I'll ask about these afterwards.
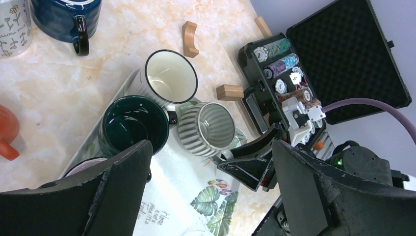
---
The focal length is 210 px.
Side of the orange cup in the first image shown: left.
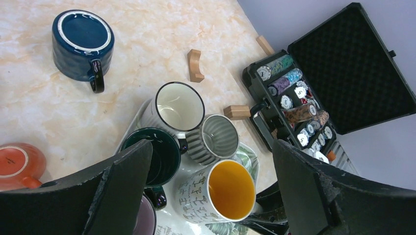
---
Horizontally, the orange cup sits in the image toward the left.
